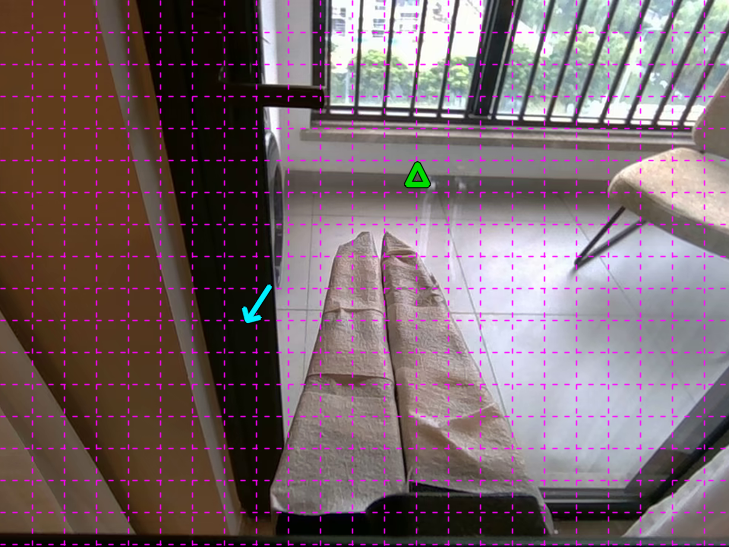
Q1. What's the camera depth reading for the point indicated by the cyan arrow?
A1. It's 719 millimeters away.

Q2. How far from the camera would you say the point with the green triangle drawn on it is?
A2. Around 2159 millimeters.

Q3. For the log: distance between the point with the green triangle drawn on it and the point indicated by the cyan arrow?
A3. ~1573 millimeters

